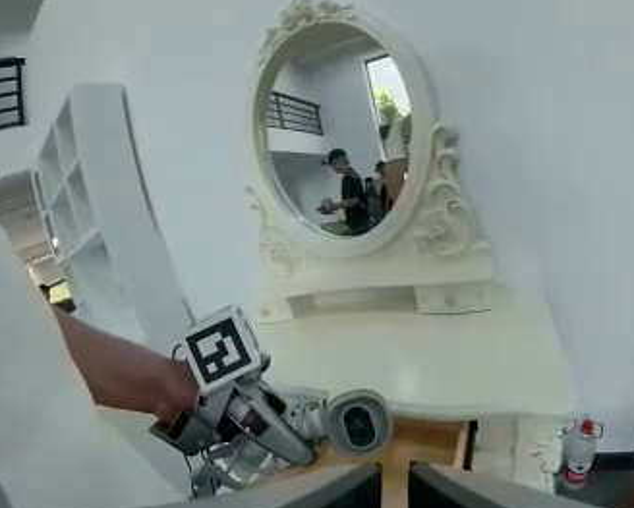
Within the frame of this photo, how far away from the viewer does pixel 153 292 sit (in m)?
1.358

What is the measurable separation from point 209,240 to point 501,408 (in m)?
1.185

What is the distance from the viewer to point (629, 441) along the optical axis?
1.543 ft

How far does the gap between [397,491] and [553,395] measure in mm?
291

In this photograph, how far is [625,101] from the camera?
16.40 inches

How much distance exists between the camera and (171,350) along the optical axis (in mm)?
1356

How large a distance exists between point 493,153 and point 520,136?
76mm

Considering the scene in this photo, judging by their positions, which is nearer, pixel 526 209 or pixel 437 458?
pixel 437 458

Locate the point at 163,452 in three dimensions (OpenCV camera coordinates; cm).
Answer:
(-77.8, 86.6, 115.3)

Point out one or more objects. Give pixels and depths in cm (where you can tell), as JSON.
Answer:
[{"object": "dryer", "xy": [354, 418], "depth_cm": 24.8}, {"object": "oval mirror", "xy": [343, 159]}, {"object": "small bottle", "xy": [576, 454], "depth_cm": 53.6}]

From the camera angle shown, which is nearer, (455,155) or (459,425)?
(459,425)

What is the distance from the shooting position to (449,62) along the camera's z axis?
0.626 metres

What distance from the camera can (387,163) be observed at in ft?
2.527

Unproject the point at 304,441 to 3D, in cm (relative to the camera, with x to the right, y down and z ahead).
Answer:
(-2.3, 20.4, 28.5)

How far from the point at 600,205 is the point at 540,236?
0.166m

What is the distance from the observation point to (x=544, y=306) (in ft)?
1.672

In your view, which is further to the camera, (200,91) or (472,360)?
(200,91)

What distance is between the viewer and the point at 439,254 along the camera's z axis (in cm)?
69.8
